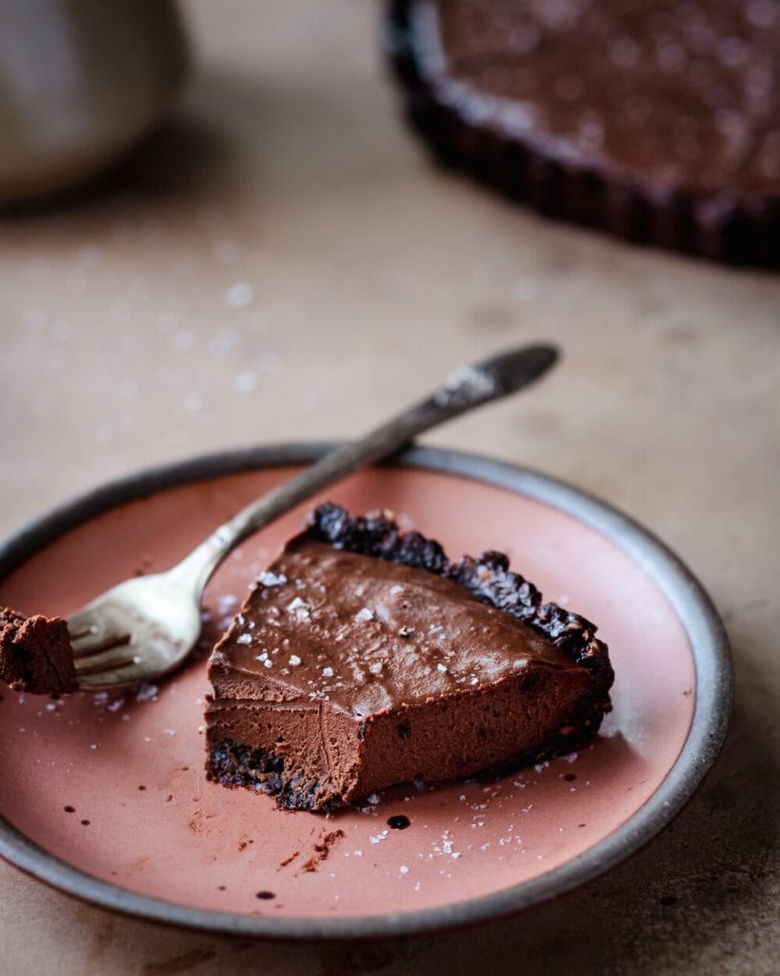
Say the depth of the vintage silver fork located at (172, 595). Measure in inches. Answer in a sentence.
=> Looking through the camera, the vintage silver fork located at (172, 595) is about 17.2in away.
Which has the lower depth value, the chocolate cookie crust located at (393, 668) or the fork handle located at (374, 447)? Answer in a sentence.
=> In the depth comparison of the chocolate cookie crust located at (393, 668) and the fork handle located at (374, 447), the closer one is the chocolate cookie crust.
For this image, is the glossy chocolate ganache top located at (370, 635) less than 30in away from the camera? Reply YES or NO.
=> YES
